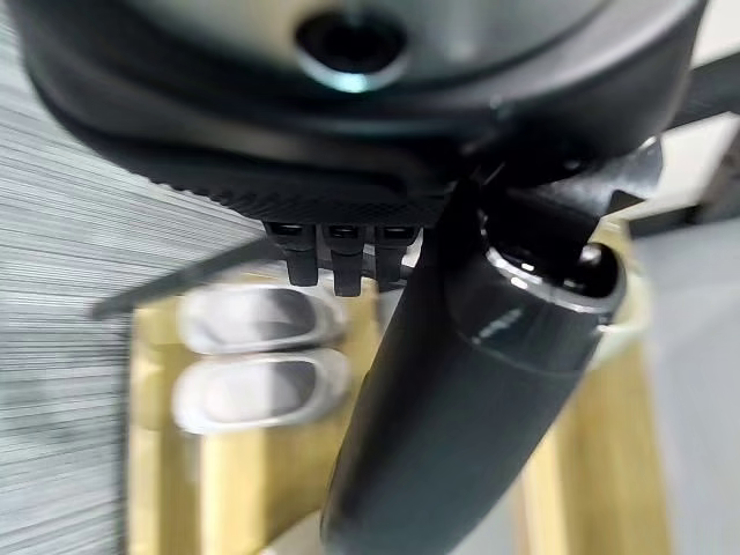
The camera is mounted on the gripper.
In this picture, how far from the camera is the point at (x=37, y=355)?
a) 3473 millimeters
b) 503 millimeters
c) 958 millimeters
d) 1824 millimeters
b
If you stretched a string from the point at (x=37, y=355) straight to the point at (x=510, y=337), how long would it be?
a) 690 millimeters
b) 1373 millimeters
a
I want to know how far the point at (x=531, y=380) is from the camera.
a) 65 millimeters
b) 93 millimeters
a
